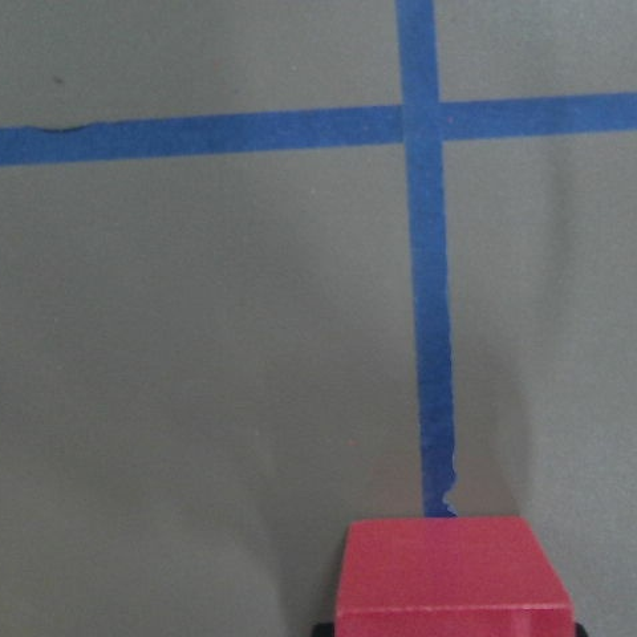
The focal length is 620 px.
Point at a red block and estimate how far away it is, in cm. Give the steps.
Position in the image: (424, 576)
Endpoints: (341, 577), (558, 577)
Size in pixels = 558 − 341 = 217 px
True size ≈ 5.0 cm
Depth = focal length × true size / size in pixels = 620 × 5.0 / 217 = 14.3 cm
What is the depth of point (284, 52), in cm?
16.2
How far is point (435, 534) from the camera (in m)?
0.165
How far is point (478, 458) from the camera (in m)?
0.175
